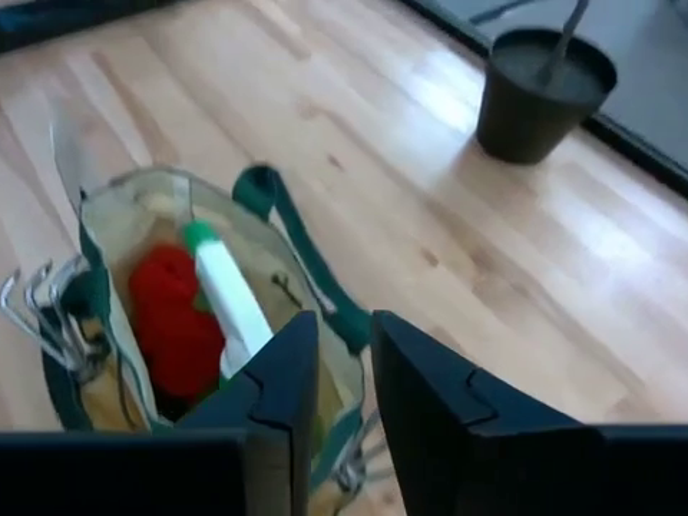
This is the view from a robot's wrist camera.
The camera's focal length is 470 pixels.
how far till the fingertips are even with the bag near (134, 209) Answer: 177 mm
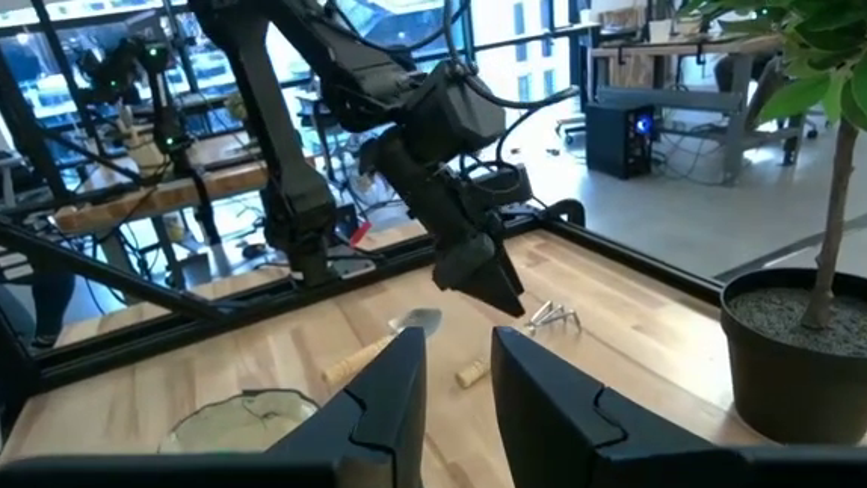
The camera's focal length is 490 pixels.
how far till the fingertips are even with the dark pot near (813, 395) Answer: 176 mm
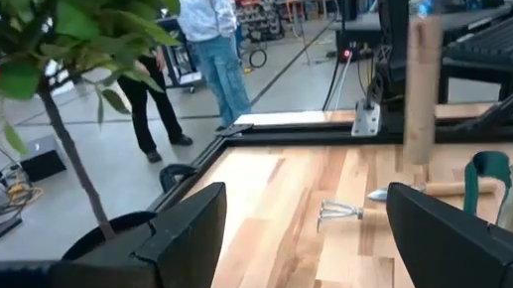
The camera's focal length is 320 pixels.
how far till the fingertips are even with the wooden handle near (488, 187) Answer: 307 mm
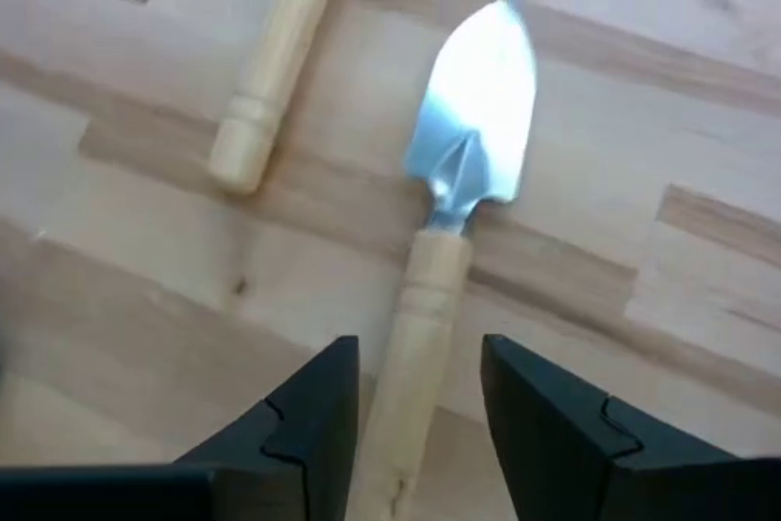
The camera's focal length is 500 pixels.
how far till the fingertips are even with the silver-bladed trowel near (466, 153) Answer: 56 mm
